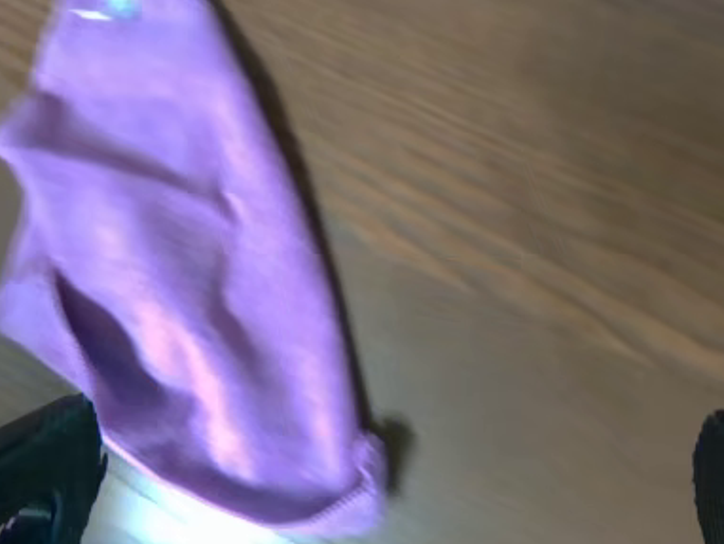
> I'd like to know the width of the lilac cloth @ x=162, y=294.
17.3 cm
> Depth of the lilac cloth @ x=162, y=294 from the viewer?
33.7 cm
